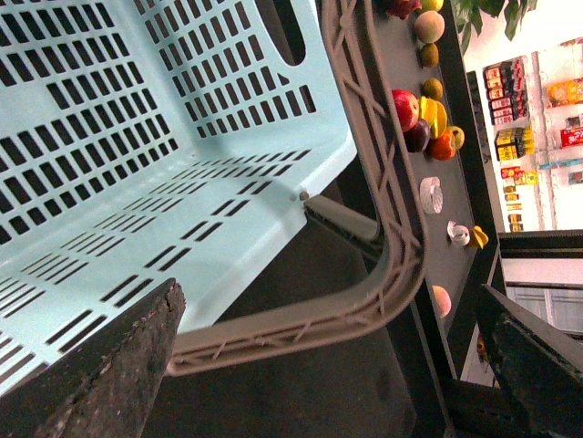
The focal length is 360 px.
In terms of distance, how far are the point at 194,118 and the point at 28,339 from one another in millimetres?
275

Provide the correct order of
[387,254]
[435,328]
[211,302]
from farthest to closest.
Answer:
[435,328] > [211,302] > [387,254]

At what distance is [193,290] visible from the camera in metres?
0.181

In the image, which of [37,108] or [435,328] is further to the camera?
[435,328]

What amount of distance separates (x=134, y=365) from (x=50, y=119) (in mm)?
308

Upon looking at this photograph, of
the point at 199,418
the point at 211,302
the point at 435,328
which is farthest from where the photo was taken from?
the point at 435,328

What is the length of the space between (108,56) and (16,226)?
7.02 inches

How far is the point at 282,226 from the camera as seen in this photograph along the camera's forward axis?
22.4 centimetres

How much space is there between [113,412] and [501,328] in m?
0.088

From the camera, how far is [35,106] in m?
0.296

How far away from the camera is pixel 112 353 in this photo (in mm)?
70

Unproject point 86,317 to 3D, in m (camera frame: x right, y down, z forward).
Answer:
(-0.105, 0.048, 0.185)

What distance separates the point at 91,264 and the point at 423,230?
0.218 metres

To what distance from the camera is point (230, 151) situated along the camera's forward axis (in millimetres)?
387

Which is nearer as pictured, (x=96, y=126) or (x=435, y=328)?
(x=96, y=126)

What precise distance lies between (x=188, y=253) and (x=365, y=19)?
164 mm

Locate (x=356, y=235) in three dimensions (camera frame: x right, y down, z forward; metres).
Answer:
(0.031, 0.006, 0.173)

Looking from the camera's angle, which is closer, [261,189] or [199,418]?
[261,189]

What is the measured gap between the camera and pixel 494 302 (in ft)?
0.293

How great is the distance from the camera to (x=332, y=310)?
0.128 metres

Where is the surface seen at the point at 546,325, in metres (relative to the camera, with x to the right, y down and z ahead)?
(0.056, 0.022, 0.079)

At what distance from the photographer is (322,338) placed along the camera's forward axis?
0.415 ft

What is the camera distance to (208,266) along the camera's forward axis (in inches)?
7.80
